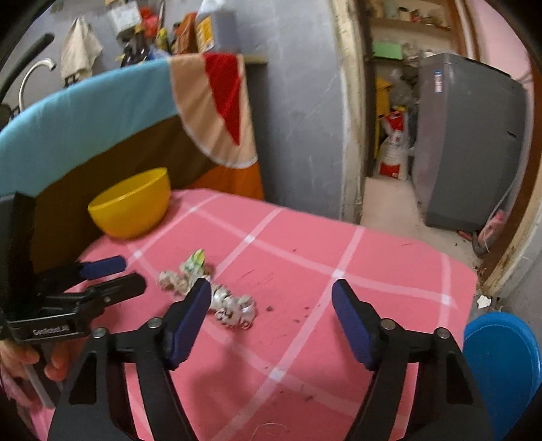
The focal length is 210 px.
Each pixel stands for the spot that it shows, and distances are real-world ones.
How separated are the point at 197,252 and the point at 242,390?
13.1 centimetres

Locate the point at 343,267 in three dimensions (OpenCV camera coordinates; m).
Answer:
(0.071, 0.039, 0.187)

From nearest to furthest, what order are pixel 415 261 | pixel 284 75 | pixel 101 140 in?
pixel 415 261 < pixel 101 140 < pixel 284 75

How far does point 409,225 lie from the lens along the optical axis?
0.899m

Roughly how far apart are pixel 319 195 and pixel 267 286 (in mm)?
534

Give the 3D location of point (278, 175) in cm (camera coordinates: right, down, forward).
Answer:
(3.3, -17.1, 69.5)

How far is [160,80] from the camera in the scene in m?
0.247

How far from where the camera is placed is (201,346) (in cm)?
14.3

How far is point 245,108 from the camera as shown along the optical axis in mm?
430

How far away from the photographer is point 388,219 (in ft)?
3.156

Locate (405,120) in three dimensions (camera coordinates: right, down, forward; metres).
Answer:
(0.915, -0.704, 1.040)

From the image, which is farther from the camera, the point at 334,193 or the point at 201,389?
the point at 334,193

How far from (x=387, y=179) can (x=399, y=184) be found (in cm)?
10.2

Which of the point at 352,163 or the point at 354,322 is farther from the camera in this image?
the point at 352,163

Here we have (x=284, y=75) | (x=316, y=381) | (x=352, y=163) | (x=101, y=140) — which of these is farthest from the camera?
(x=352, y=163)

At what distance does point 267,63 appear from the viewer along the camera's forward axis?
0.460 m

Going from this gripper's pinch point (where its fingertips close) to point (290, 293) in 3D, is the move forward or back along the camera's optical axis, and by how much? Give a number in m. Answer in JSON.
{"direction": "forward", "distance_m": 0.048}

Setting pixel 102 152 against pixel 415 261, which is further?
pixel 102 152

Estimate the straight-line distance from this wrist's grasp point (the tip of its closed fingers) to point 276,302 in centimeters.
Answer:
5.2

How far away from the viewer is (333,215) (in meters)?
0.692

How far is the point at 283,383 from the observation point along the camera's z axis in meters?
0.114

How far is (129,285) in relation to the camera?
5.20 inches

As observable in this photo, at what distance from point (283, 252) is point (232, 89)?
38.0 cm

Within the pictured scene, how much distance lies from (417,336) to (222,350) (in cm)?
13.6

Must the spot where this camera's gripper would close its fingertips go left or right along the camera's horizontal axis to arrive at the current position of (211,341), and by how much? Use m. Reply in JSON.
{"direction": "left", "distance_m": 0.048}

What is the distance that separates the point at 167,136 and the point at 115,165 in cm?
11.2

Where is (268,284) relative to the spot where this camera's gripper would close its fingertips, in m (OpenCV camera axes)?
(-0.002, 0.017, 0.059)
